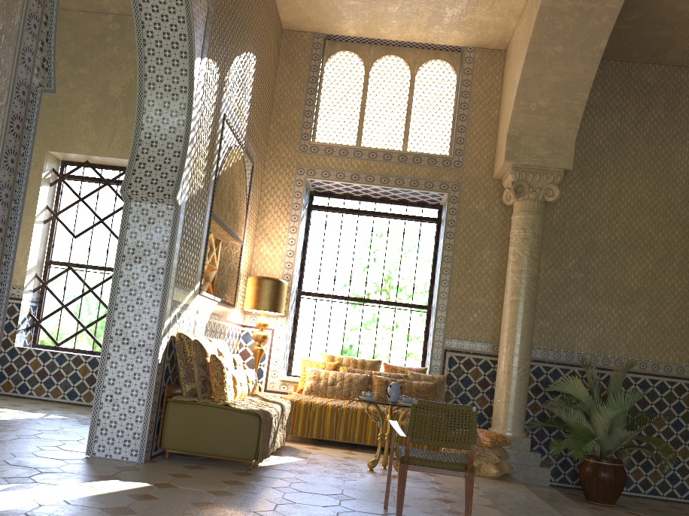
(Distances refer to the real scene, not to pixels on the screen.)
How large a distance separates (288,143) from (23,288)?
5997 mm

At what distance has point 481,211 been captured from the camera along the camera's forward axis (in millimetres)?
13062

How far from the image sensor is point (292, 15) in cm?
1321

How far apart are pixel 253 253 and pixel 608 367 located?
711 cm

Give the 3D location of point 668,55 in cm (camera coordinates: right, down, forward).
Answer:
(616, -384, 1304)

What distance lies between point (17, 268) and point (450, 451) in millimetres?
9163

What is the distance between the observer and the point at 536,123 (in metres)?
12.0

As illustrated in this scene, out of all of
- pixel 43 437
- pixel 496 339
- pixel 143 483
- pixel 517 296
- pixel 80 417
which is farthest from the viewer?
pixel 496 339

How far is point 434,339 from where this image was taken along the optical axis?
1269 cm

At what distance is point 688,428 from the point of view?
12261 millimetres

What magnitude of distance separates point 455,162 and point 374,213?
2000 millimetres

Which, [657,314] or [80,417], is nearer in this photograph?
[80,417]

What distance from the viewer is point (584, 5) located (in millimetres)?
10505

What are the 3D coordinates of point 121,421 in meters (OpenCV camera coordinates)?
(-2.64, 1.94, 7.73)

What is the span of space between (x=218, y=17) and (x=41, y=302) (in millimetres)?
7731

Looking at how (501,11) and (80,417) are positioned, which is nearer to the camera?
(80,417)

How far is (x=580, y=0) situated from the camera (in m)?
10.4

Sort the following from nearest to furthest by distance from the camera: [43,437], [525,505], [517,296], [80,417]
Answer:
[525,505]
[43,437]
[80,417]
[517,296]

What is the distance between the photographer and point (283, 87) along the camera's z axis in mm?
13612

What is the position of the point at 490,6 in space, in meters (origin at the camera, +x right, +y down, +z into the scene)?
(2.56, -4.42, 12.08)

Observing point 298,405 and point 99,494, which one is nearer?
point 99,494

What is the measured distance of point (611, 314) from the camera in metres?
12.7

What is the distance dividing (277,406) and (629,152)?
337 inches
